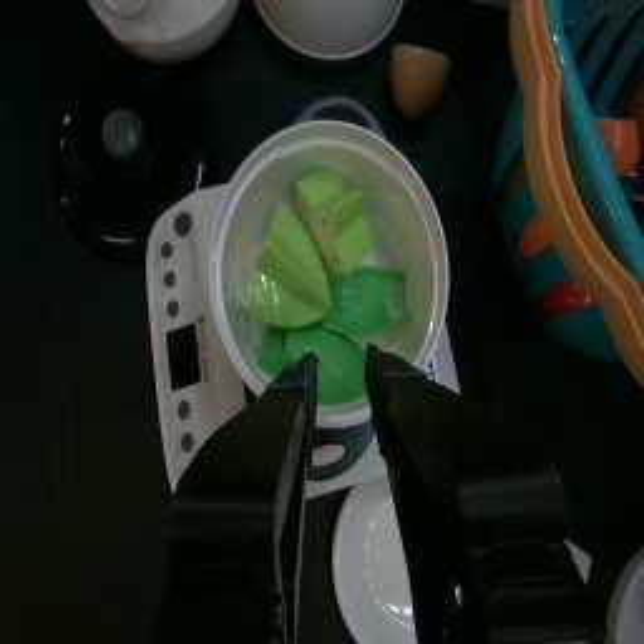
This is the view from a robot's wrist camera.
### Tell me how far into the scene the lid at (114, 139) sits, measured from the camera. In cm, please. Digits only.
24.6

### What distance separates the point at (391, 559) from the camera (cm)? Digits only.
24.0

